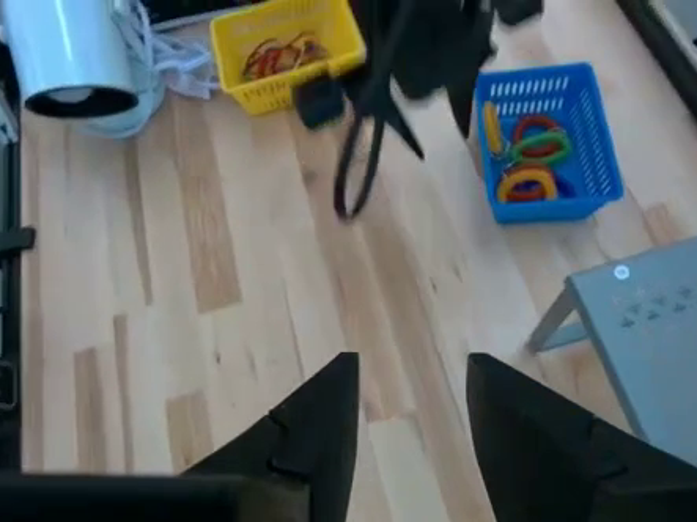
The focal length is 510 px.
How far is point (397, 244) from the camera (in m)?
0.506
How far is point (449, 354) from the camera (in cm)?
46.0
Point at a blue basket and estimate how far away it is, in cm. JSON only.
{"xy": [556, 91], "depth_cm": 51.2}
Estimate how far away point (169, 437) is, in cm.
46.1
